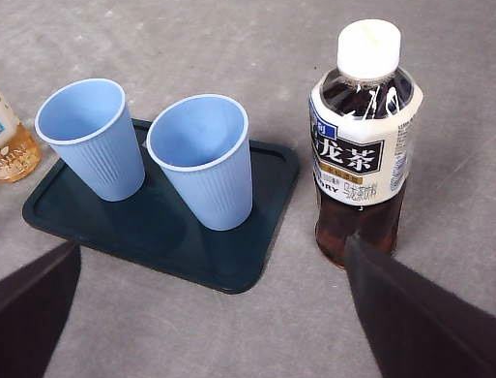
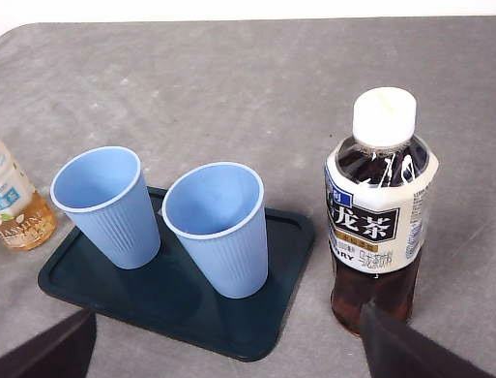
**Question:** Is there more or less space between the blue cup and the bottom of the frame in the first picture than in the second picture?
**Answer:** more

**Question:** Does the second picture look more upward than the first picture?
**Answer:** yes

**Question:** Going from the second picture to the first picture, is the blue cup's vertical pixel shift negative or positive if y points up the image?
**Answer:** positive

